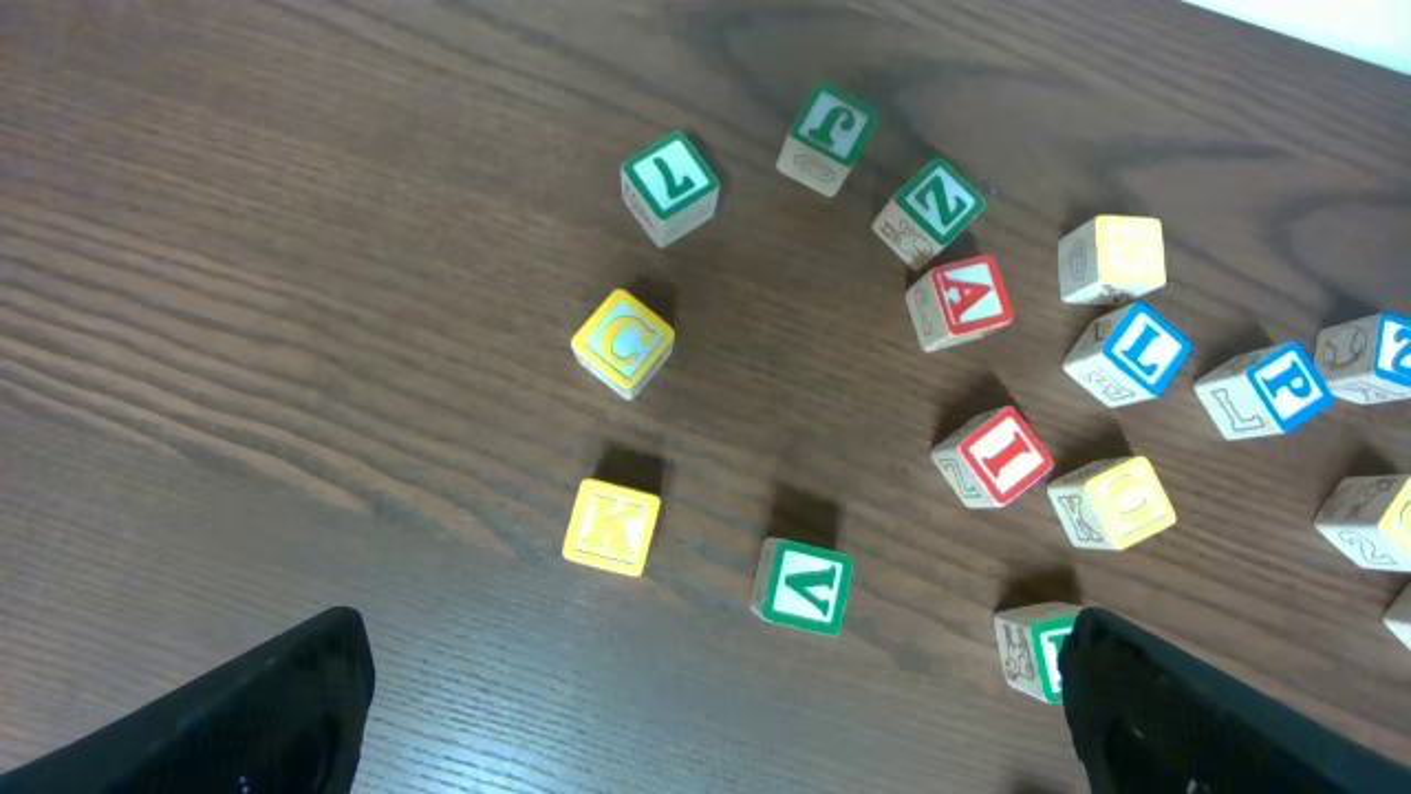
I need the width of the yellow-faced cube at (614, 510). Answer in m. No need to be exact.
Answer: About 0.03 m across.
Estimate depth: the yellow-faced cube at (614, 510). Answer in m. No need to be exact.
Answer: The depth is 0.26 m.
